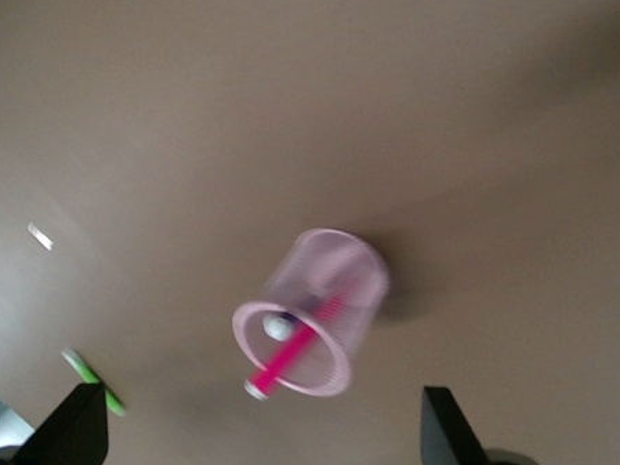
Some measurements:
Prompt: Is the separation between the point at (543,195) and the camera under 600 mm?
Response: yes

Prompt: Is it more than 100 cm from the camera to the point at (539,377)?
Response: no

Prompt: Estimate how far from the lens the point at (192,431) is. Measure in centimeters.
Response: Depth: 79.8 cm.

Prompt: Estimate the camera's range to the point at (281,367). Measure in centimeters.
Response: Somewhere near 39.4 cm.

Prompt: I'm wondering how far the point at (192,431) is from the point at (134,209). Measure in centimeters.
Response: The distance is about 40.6 cm.

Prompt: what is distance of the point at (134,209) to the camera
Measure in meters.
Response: Depth: 0.543 m.

